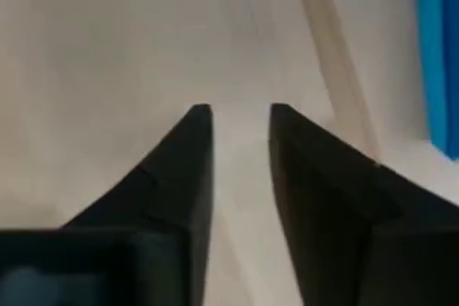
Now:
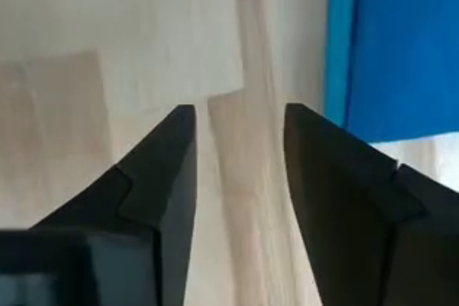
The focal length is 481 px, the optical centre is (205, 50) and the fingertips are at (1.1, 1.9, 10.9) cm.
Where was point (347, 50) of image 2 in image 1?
[442, 57]
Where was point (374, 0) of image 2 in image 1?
out of view
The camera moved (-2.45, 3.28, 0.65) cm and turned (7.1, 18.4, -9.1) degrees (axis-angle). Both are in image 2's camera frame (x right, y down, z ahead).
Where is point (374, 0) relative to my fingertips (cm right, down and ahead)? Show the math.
Same point in image 1: out of view, so can't triangulate
Estimated depth ~ 15.9 cm
Right of the camera = (x - centre x) * depth / focal length = (374 - 205) * 15.9 / 481 = 5.6 cm
Down from the camera = (y - centre y) * depth / focal length = (0 - 50) * 15.9 / 481 = -1.7 cm
Offset = (right, down, depth) - fingertips = (5.6, -1.7, 15.9) - (1.1, 1.9, 10.9) = (4.5, -3.6, 5.0) cm
Would the fingertips close on that exact spot? no
